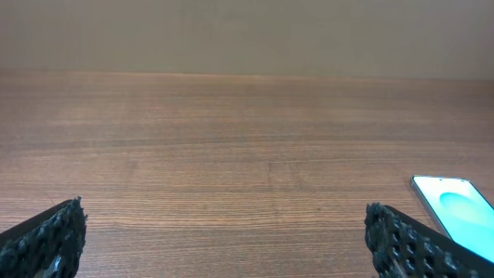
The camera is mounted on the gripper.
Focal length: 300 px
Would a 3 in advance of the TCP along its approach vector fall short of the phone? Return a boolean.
true
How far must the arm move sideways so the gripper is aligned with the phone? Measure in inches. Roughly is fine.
10 in right
